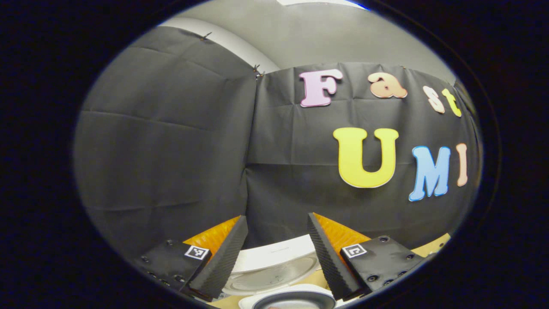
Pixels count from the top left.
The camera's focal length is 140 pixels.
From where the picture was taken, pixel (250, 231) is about 0.763 meters away.
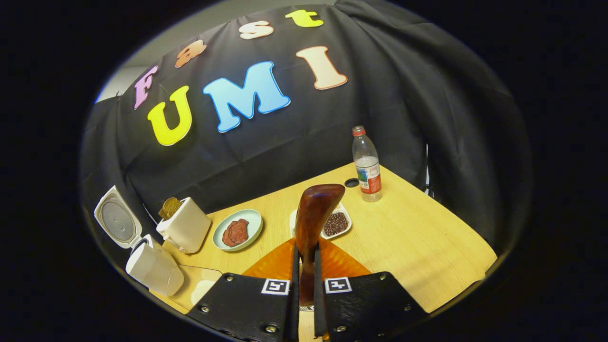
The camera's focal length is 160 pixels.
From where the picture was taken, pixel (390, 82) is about 0.488 meters away.
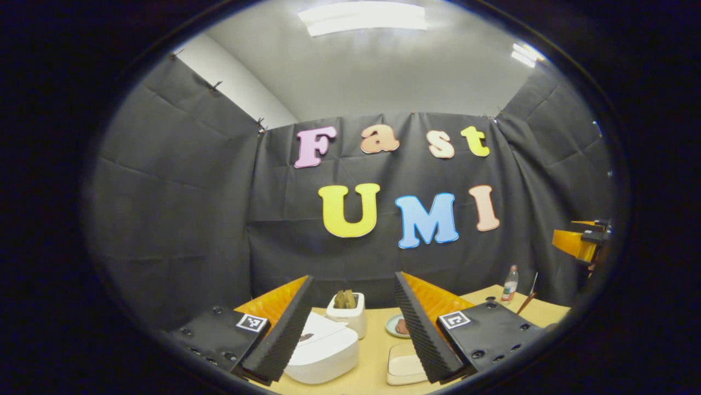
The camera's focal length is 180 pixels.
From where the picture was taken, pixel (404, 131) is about 1.028 meters away.
